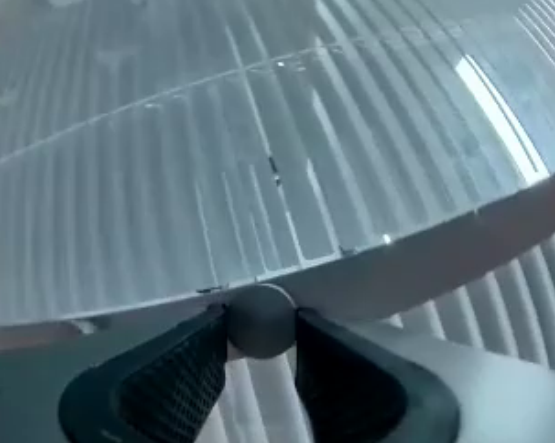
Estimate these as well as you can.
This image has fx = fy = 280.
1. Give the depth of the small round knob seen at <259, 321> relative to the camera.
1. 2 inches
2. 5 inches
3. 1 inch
2. 5 inches
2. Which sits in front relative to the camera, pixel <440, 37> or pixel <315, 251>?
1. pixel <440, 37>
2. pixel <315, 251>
2. pixel <315, 251>
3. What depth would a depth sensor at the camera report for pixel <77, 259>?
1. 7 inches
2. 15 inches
1. 7 inches
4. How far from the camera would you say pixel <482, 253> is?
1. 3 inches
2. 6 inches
2. 6 inches
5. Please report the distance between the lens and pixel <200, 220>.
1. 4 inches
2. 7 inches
2. 7 inches
